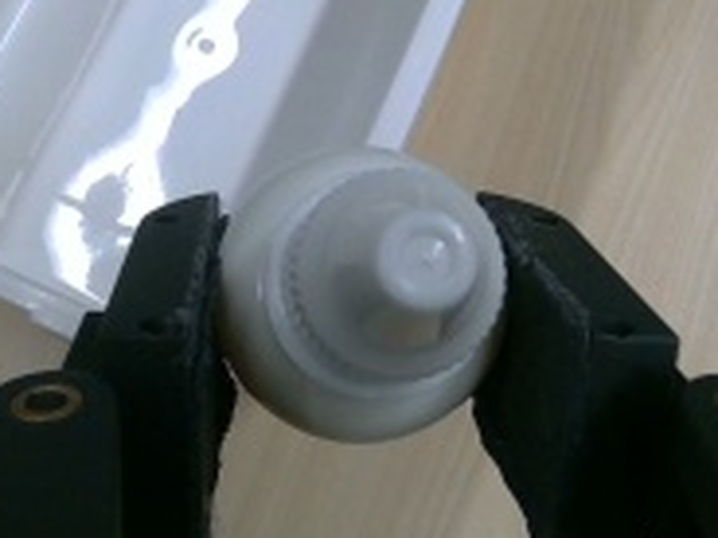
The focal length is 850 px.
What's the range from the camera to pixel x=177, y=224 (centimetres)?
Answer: Roughly 9.7 cm from the viewpoint.
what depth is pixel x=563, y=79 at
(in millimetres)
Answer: Close to 319 mm.
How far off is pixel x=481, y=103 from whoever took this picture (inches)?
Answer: The depth is 12.4 in.
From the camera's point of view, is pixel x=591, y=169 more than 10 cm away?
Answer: Yes.
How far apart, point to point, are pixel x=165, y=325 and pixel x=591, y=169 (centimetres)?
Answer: 25.8 cm
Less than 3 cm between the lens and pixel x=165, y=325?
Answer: No.
